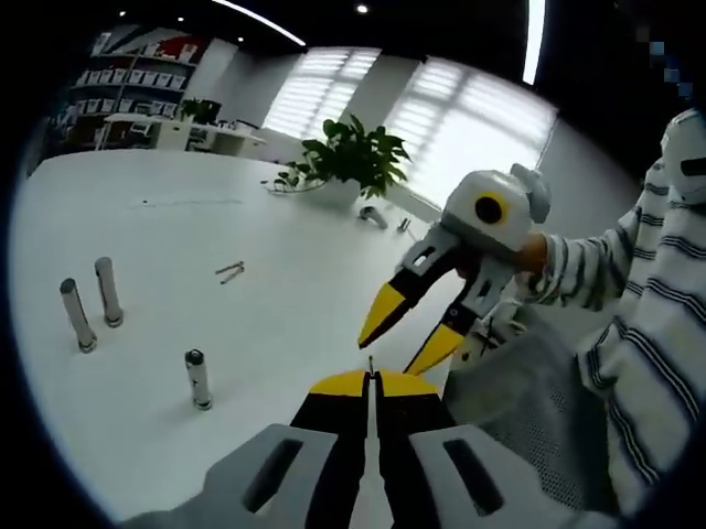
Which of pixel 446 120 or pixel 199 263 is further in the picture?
pixel 446 120

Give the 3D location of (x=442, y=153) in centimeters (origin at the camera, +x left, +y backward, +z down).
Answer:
(-80.4, -221.8, -125.2)

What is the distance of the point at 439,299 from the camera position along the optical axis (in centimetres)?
55.5

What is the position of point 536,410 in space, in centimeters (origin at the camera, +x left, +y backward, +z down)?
(-17.4, -16.1, 14.6)

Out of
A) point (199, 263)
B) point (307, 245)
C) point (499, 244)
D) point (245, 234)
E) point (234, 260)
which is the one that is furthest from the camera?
point (307, 245)

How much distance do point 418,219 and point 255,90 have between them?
174.81 inches

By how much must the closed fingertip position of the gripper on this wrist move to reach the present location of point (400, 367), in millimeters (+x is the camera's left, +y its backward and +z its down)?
(-38, -166, 68)

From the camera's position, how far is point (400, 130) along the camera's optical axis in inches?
92.45

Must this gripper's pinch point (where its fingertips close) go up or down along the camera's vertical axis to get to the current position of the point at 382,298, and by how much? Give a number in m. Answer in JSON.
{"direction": "up", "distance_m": 0.037}

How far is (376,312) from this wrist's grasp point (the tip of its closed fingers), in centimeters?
5.8

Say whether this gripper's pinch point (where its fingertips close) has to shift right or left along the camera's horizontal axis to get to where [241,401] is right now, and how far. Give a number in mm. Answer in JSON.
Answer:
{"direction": "left", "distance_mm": 109}

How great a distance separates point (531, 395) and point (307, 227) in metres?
0.55

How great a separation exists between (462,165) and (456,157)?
0.12 m

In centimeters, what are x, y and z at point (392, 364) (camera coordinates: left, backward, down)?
(-3.0, -28.2, 12.2)

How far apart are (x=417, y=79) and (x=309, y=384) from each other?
3.16 metres

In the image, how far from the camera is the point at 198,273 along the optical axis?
24.2 cm

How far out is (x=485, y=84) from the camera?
178.5cm

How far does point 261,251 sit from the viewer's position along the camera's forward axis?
0.36m

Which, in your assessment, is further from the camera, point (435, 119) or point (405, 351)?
point (435, 119)

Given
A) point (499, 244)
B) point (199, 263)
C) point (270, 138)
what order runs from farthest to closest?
point (270, 138), point (199, 263), point (499, 244)

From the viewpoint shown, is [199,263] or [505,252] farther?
[199,263]

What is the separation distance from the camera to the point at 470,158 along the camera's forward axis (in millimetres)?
2104

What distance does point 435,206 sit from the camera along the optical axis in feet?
7.64

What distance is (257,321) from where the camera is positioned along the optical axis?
0.24 metres

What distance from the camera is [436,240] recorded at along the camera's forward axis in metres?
0.20

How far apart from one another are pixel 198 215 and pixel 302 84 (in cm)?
393.0

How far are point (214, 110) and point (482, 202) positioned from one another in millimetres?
3897
